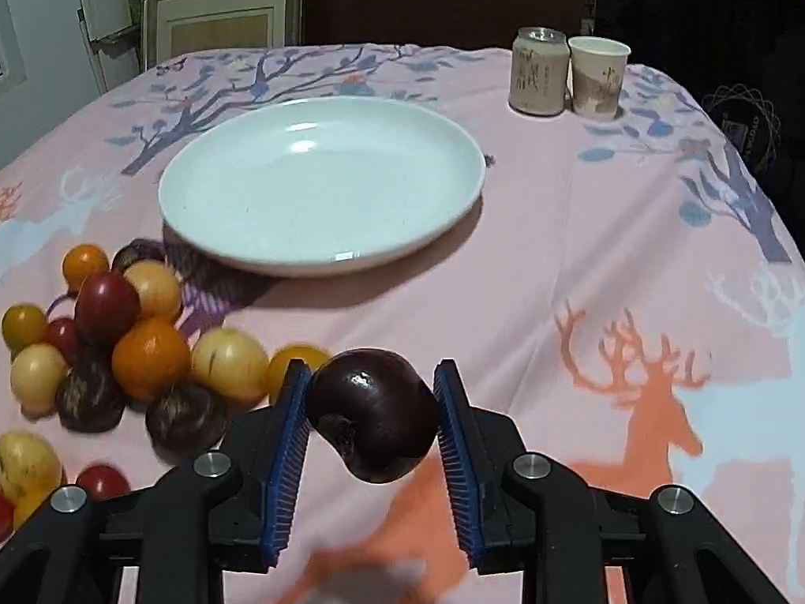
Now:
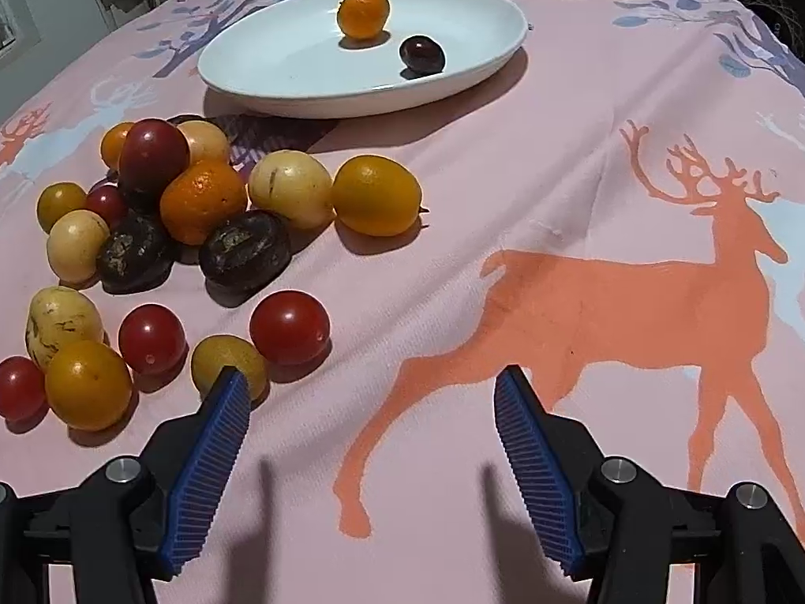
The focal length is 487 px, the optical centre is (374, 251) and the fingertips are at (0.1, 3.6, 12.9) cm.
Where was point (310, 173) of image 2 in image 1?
[248, 354]
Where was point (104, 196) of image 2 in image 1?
[63, 328]
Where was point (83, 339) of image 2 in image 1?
[44, 482]
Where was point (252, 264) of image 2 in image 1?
[192, 437]
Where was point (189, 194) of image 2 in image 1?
[137, 358]
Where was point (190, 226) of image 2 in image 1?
[138, 386]
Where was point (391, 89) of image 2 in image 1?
[337, 256]
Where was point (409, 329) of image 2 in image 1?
[320, 521]
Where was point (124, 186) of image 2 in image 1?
[80, 331]
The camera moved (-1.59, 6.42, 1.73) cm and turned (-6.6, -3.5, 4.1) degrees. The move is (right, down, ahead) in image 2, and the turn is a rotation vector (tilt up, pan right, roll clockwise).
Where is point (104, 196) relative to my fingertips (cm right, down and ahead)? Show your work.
Match in image 1: (63, 328)
Lens distortion: too large to triangulate
Depth ≈ 25.7 cm
Right of the camera ≈ -16.1 cm
Down from the camera ≈ -3.3 cm
From the fingertips = (right, down, depth) − fingertips = (-16.1, -3.3, 25.7) − (0.1, 3.6, 12.9) = (-16.2, -6.9, 12.8) cm
Would the fingertips close on that exact spot? no
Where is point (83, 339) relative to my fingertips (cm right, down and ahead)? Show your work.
Match in image 1: (44, 482)
Lens distortion: too large to triangulate
Depth ≈ 18.0 cm
Right of the camera ≈ -12.5 cm
Down from the camera ≈ 3.8 cm
From the fingertips = (right, down, depth) − fingertips = (-12.5, 3.8, 18.0) − (0.1, 3.6, 12.9) = (-12.6, 0.2, 5.1) cm
Would the fingertips close on that exact spot? no
